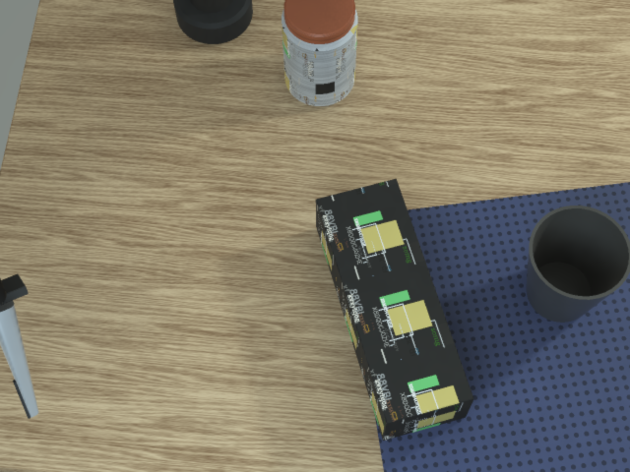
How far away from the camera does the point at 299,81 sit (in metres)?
1.06

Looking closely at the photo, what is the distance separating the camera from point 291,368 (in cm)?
98.9

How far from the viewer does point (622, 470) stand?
0.95 metres

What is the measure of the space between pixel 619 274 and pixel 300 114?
0.35 meters

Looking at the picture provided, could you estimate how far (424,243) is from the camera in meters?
1.04

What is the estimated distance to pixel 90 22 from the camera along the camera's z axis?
114.5 cm

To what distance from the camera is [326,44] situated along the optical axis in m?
1.00

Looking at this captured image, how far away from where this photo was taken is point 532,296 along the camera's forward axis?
98.7 cm

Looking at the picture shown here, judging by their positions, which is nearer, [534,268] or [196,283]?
[534,268]

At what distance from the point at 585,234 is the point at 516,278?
0.263ft

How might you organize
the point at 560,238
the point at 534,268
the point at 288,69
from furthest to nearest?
the point at 288,69 → the point at 560,238 → the point at 534,268

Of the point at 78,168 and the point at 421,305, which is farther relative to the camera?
the point at 78,168

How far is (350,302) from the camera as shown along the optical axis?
0.95 meters

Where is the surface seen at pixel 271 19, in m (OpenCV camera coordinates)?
(-0.046, -0.226, 1.145)

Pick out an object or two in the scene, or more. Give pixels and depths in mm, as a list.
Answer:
- cup [575, 262]: 1015 mm
- jar [319, 49]: 1005 mm

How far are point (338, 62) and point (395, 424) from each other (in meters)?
0.34

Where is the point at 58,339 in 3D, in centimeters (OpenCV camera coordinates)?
(-23.4, 9.5, 100.1)

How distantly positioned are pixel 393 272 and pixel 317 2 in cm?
25.9
